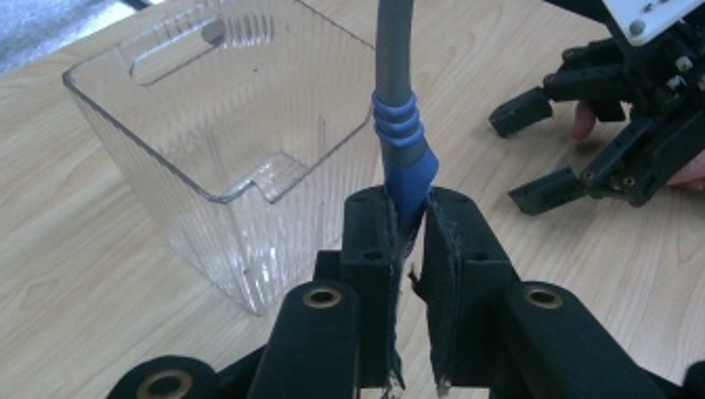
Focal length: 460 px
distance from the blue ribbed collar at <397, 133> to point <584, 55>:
10 inches.
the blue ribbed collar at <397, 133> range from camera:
4 inches.
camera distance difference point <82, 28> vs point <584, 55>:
44 inches.
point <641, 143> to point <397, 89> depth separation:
6 inches.
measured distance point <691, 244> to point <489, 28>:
10 inches.
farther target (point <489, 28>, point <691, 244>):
Point <489, 28>.
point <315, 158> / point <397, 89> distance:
8 inches.
